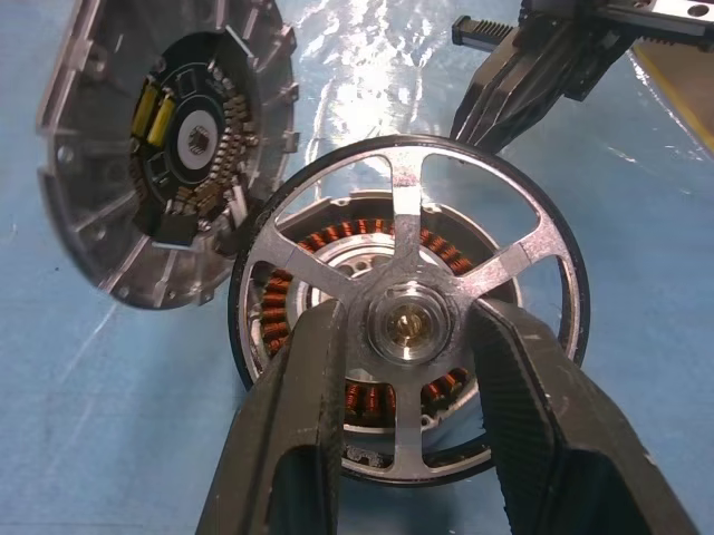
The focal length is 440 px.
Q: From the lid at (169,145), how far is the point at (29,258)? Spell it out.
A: Thirteen centimetres
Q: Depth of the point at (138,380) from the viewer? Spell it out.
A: Sixteen centimetres
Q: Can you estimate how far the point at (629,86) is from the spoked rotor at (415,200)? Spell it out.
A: Twenty-eight centimetres
